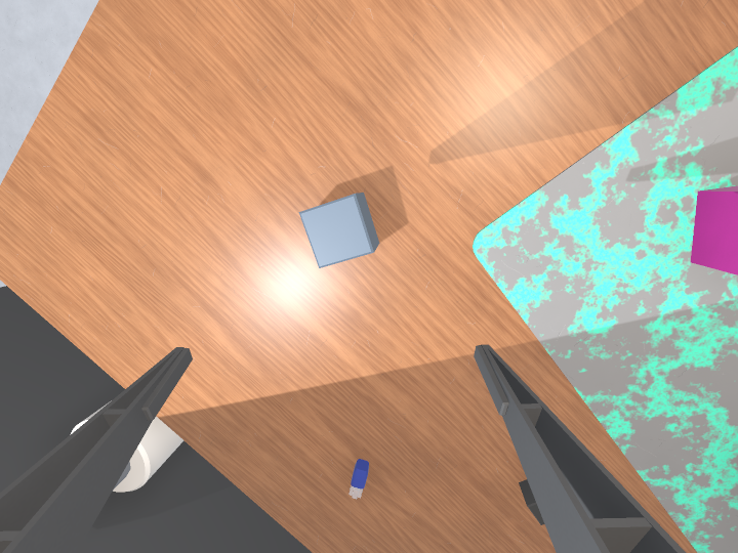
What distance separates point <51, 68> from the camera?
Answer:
45.8 inches
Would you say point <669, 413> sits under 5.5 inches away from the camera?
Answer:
no
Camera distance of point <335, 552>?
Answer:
13.7 inches
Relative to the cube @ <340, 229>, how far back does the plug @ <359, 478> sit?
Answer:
3.4 inches
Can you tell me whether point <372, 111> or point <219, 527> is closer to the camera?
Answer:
point <372, 111>
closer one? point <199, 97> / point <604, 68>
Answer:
point <604, 68>
